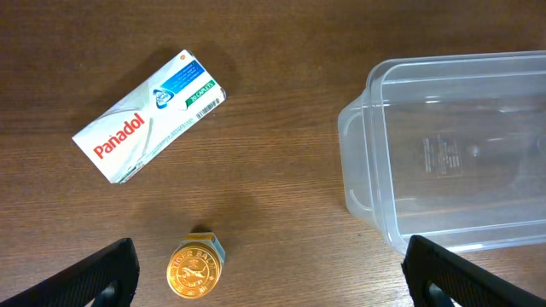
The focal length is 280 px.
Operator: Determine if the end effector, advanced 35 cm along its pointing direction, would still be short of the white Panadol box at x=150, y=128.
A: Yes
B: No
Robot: B
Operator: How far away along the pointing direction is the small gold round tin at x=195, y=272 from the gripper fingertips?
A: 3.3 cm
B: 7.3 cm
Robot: B
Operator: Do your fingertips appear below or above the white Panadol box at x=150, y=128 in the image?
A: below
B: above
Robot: A
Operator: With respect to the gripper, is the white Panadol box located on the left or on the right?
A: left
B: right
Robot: A
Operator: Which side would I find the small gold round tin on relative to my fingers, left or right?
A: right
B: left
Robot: B
